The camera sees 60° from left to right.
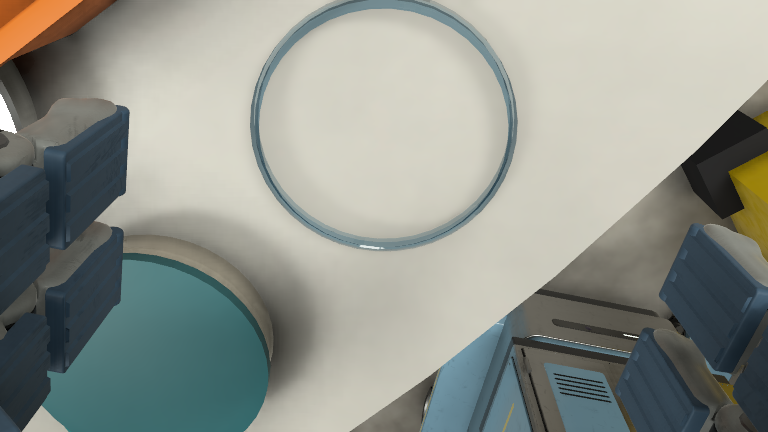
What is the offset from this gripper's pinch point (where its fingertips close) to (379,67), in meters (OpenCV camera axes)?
(-0.005, -0.071, 0.120)

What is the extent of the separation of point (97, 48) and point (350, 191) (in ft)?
0.390

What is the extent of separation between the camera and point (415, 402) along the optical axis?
4.856 ft

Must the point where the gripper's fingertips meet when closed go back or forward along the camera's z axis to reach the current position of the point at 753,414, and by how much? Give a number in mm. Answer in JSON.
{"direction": "back", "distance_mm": 36}

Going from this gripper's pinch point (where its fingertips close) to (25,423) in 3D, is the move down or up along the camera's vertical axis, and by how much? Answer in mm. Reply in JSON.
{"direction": "down", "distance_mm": 25}

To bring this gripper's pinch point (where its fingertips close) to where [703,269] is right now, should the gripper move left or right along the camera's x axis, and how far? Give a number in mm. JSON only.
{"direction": "right", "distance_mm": 63}

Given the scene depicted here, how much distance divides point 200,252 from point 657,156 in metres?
0.207

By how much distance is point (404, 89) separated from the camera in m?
0.272

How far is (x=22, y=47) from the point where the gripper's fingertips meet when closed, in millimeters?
122

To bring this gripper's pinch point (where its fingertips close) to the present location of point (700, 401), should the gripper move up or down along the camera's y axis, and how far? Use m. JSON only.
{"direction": "down", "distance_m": 0.027}

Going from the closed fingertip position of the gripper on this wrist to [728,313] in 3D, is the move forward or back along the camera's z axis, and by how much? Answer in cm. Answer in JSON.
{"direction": "back", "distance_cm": 2.3}

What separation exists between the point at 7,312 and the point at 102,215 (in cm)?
19.8

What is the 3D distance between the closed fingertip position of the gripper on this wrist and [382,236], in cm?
15.4

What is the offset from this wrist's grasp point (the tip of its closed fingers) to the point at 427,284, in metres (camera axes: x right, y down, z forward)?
(0.018, 0.022, 0.165)

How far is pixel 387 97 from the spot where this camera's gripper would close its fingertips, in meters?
0.139

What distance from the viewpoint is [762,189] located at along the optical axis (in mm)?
1020

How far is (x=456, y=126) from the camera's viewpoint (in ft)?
0.916

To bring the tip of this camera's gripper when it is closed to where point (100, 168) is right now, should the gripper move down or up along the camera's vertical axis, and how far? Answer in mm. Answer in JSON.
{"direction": "up", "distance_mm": 19}

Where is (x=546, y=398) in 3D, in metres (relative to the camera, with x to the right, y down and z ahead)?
(0.237, 0.267, 0.964)

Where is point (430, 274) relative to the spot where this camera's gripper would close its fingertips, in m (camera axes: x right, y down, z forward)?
(0.019, 0.017, 0.162)
